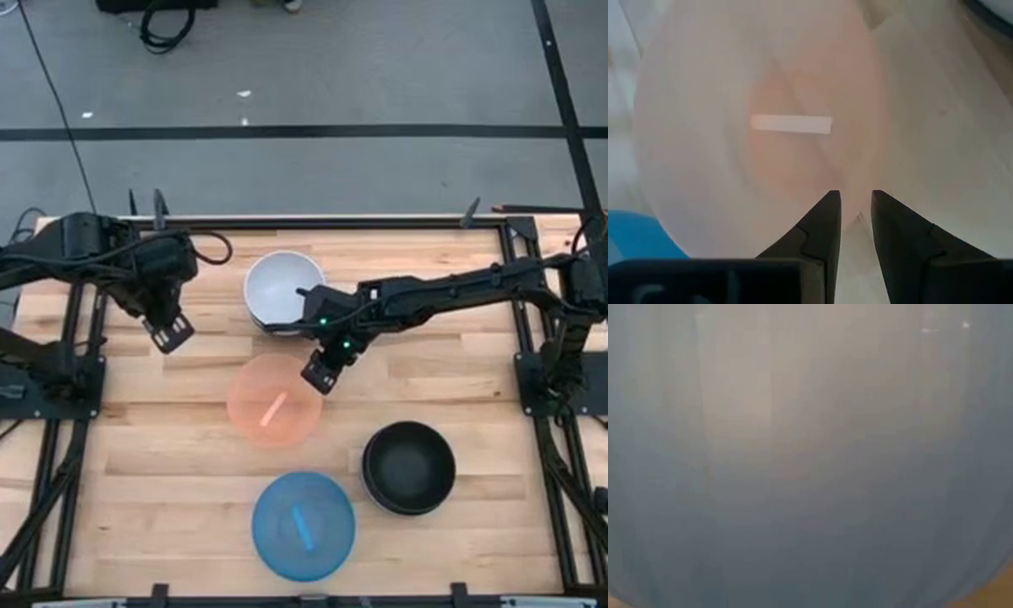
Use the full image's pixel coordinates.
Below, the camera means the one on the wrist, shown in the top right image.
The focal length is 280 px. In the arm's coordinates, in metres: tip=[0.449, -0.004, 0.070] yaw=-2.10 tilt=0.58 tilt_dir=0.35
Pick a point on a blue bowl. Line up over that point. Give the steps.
Blue bowl: pixel (612, 241)
Spot straight below the gripper: (903, 183)
Offset right in the picture: about -0.197 m
Offset up in the picture: about -0.047 m
Picture right, in the arm's axes = (cos(yaw), sin(yaw)) = (cos(-2.10), sin(-2.10)) = (-0.505, -0.863)
Picture up, in the arm's axes = (-sin(yaw), cos(yaw)) = (0.863, -0.505)
Move = offset right * picture right + offset up * picture up = -0.197 * (-0.505, -0.863) + (-0.047) * (0.863, -0.505) = (0.059, 0.194) m
New position = tip + move = (0.449, -0.004) + (0.059, 0.194) = (0.508, 0.190) m
Distance to move = sqrt(0.059^2 + 0.194^2) = 0.203 m
Lined up before the move (within 0.02 m)? 0.203 >= 0.02, so no
